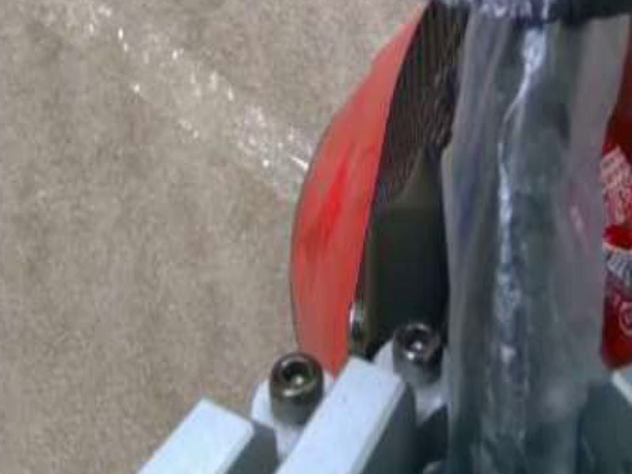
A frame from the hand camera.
Estimate the real-world distance between the surface at (228, 198) and the surface at (330, 85).
about 0.109 m
Check if the surface at (26, 266) is closer to camera than the surface at (330, 85).
yes
Compute the depth of the surface at (185, 64) in camera coordinates.
about 0.464 m
Depth to the surface at (183, 292), please.
about 0.422 m
Can you estimate how far the surface at (300, 102) is from the surface at (183, 292)?
about 0.141 m
how far away is the surface at (300, 102) from the camera in this shot
about 0.475 m
